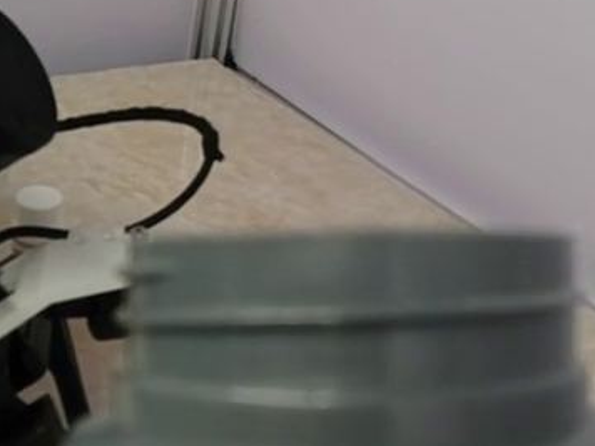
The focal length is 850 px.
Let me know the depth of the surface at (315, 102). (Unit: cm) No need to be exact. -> 88
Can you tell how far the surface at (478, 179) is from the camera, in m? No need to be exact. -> 0.74
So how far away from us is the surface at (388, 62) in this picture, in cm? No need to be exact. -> 79
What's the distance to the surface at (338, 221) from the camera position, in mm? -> 671
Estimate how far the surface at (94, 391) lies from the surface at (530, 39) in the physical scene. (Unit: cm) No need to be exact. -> 44
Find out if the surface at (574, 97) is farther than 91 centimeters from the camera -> Nope
